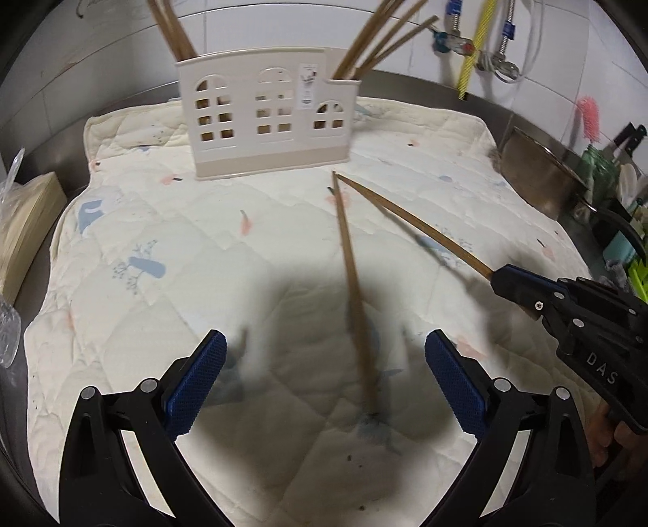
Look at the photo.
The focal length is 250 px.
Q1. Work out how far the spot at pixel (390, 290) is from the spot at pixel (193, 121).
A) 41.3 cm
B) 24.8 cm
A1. B)

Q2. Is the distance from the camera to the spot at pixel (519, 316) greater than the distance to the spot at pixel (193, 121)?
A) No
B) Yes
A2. A)

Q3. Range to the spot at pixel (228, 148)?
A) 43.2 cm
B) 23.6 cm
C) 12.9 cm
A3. B)

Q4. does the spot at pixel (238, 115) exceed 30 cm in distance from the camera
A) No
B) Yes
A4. A)

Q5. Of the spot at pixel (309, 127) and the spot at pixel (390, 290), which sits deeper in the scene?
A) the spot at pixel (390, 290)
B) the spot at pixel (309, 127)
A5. B)

